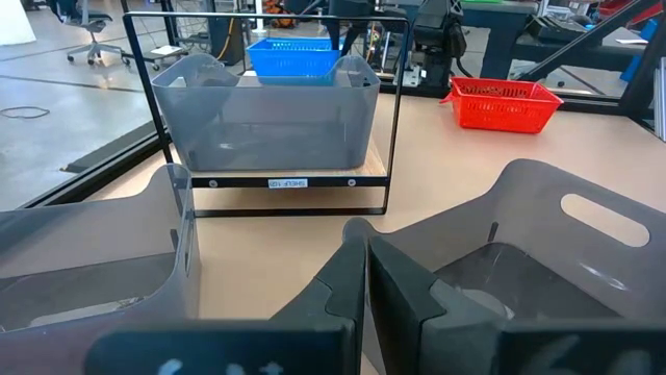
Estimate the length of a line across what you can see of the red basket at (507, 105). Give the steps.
Real size ≈ 19.3 cm
Edge pixels: (442, 100), (555, 109)
Size in pixels = √((555 - 442)² + (109 - 100)²) = 113 px
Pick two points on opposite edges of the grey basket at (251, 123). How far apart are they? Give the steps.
Real size ≈ 17.8 cm
Edge pixels: (162, 112), (374, 112)
Size in pixels = 374 - 162 = 212 px
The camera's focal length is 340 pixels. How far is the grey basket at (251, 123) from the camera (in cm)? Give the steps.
Distance from the camera = focal length × real size / size in pixels = 340 × 17.8 / 212 = 28.5 cm
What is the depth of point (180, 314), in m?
0.183
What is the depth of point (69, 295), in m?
0.257
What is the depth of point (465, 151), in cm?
47.1
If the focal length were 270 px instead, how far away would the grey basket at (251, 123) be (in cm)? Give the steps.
Distance from the camera = focal length × real size / size in pixels = 270 × 17.8 / 212 = 22.7 cm
